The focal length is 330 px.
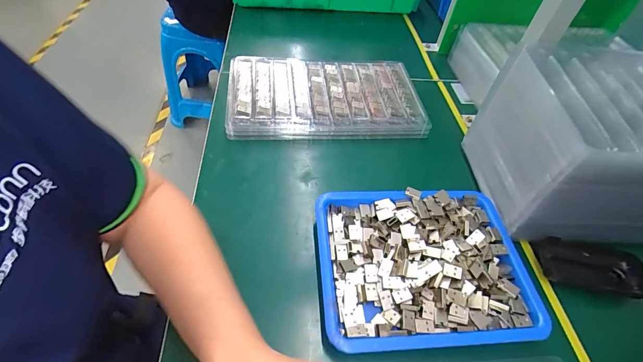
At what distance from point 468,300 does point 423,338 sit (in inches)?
2.45

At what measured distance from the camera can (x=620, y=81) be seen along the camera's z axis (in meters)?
0.503

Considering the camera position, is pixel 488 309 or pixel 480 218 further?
pixel 480 218

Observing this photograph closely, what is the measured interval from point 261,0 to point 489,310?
2.446 feet

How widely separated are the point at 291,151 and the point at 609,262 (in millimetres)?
406

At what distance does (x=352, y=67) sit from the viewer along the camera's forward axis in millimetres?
555

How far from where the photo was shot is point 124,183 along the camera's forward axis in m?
0.288

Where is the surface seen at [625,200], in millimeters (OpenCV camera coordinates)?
(303, 19, 332)

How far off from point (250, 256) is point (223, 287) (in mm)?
134

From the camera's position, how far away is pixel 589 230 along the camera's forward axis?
0.371 metres

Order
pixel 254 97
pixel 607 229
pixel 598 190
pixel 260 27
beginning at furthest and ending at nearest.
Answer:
pixel 260 27 → pixel 254 97 → pixel 607 229 → pixel 598 190

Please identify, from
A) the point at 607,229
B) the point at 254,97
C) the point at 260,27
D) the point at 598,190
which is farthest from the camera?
the point at 260,27

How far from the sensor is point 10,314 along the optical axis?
0.174 meters

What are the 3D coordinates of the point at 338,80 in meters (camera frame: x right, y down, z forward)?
(0.027, -0.161, 0.537)

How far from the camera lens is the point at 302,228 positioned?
0.388 metres

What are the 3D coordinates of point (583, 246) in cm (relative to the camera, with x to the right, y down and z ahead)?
(30.2, 7.5, 38.5)

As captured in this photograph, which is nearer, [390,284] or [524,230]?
[390,284]

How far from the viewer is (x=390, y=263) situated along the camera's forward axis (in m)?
0.348

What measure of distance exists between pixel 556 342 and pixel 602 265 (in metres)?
0.124

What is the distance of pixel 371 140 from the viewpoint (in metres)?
0.498

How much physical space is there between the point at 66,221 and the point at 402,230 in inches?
11.92

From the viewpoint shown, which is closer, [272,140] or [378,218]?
[378,218]

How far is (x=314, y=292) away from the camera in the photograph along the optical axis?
0.357 metres
